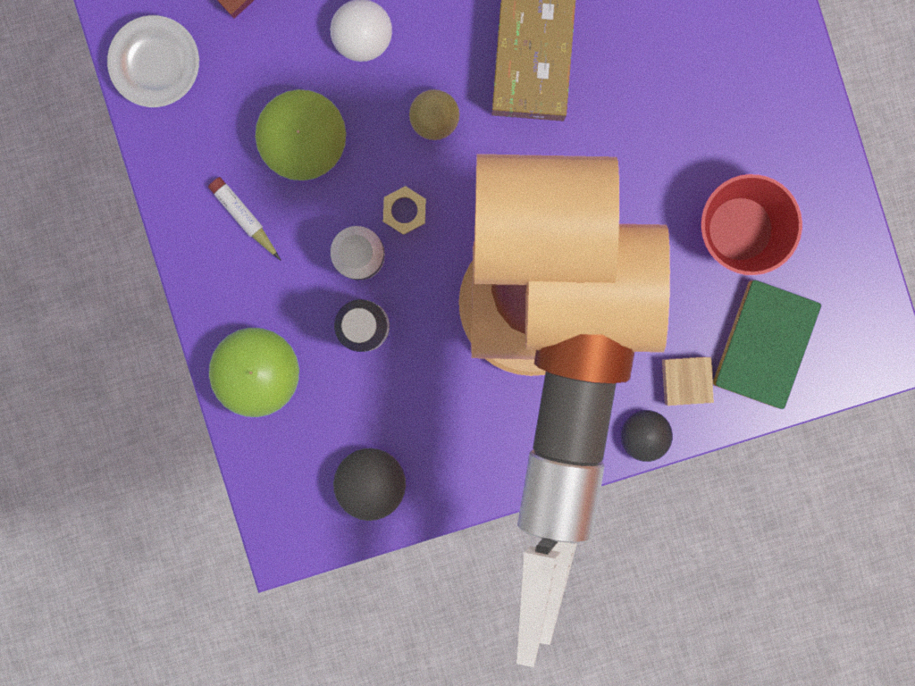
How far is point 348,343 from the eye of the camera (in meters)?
2.68

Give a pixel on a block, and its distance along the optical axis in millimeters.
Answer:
(687, 380), 2753 millimeters

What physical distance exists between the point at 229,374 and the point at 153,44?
12.69 inches

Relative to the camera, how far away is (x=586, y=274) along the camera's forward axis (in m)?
2.35

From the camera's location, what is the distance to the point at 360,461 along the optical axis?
8.983ft

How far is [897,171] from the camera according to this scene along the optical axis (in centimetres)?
373.8

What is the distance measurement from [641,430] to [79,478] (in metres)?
1.18

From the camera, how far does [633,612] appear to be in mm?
3739

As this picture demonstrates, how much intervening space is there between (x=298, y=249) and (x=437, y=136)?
16.9cm

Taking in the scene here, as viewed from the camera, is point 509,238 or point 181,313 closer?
point 509,238

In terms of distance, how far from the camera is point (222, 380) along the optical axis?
2.73 m

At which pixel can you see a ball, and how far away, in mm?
[361, 30], 2738 mm

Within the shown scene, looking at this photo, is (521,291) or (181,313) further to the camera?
(181,313)

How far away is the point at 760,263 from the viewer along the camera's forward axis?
107.52 inches

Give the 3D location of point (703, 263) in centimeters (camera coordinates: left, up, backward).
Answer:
(-22.9, 7.3, -279.5)

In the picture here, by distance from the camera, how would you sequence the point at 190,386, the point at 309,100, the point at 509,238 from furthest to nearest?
the point at 190,386 > the point at 309,100 > the point at 509,238

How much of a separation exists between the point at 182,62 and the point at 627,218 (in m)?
0.44

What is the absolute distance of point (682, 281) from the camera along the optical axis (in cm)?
279.5

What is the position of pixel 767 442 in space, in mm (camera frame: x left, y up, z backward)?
(-385, -124, -3739)
